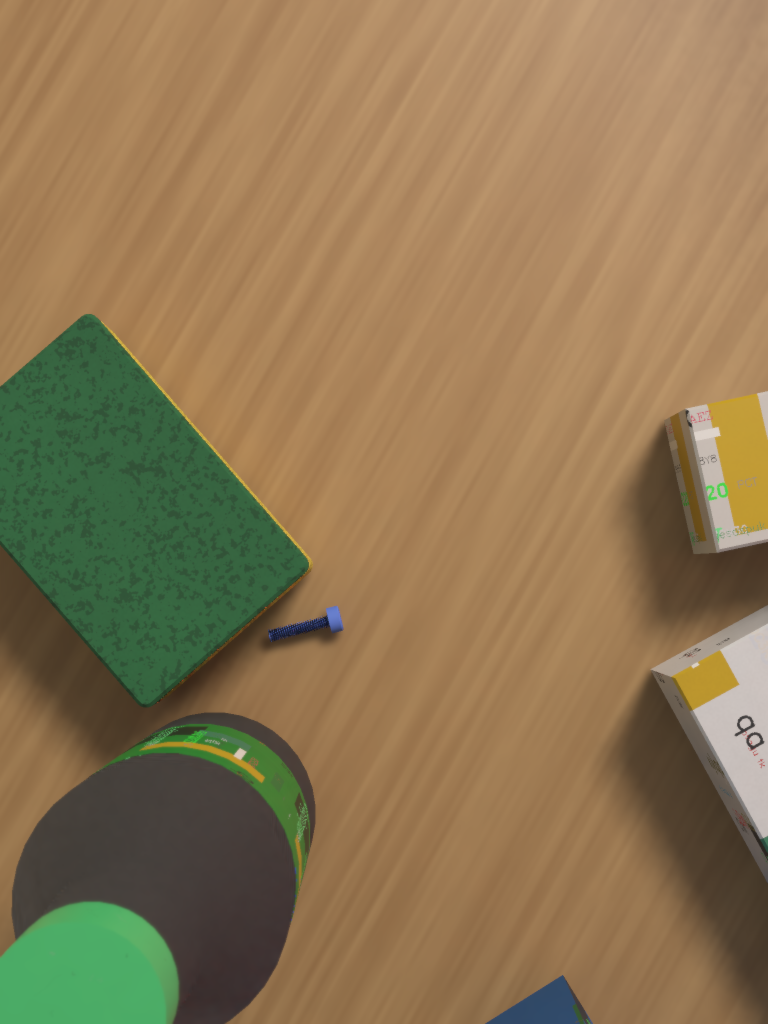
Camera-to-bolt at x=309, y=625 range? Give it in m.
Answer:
0.503 meters.
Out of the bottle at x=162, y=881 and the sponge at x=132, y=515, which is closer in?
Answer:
The bottle.
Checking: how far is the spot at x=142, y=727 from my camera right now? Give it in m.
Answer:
0.507 meters.
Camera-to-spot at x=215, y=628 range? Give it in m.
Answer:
0.476 meters.
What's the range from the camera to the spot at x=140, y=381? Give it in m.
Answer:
0.478 meters.
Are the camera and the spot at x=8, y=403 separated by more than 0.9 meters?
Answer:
No.
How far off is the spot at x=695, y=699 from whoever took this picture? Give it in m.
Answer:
0.470 meters.
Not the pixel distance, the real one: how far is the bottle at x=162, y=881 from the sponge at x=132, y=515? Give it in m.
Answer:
0.171 meters.
